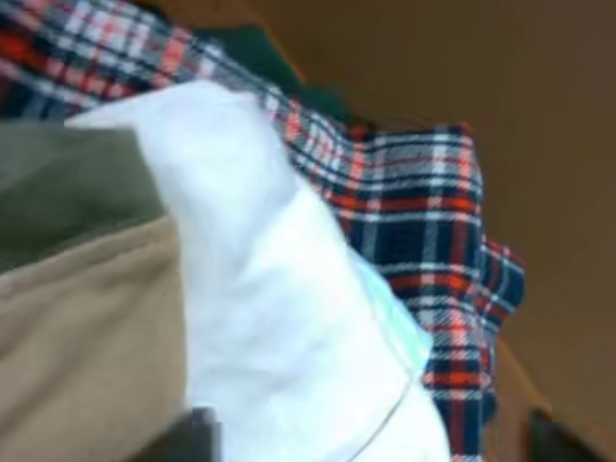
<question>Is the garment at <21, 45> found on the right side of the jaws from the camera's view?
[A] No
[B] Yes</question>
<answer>[A] No</answer>
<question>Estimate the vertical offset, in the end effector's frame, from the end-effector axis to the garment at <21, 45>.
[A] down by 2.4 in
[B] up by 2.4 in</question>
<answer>[B] up by 2.4 in</answer>
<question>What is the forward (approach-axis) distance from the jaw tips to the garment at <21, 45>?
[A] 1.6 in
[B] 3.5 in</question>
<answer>[B] 3.5 in</answer>
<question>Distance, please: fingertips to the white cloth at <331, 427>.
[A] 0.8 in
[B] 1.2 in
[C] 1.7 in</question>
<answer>[A] 0.8 in</answer>
